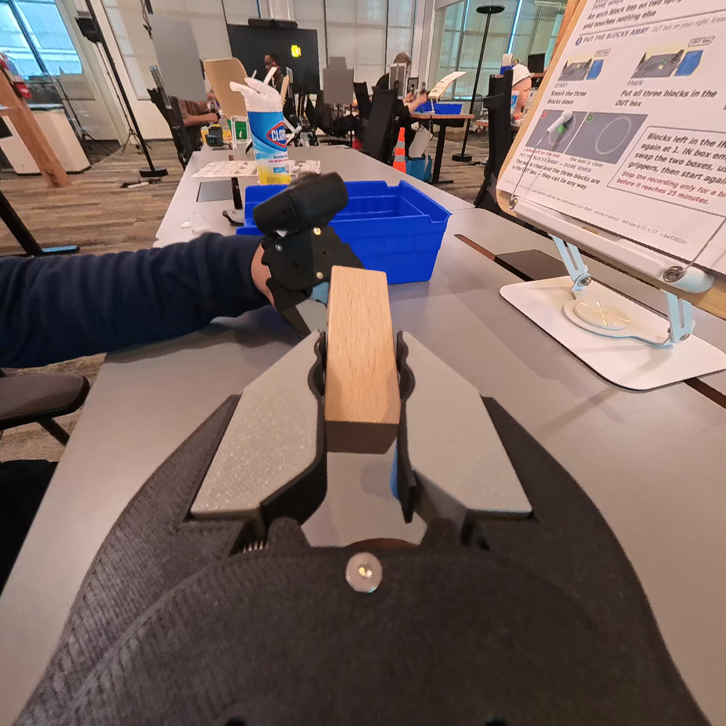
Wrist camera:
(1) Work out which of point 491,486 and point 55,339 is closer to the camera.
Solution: Point 491,486
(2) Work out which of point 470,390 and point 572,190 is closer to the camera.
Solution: Point 470,390
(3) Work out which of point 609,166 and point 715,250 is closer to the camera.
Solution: Point 715,250
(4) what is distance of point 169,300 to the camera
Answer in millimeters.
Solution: Around 333 mm
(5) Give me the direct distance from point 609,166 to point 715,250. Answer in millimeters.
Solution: Around 124 mm
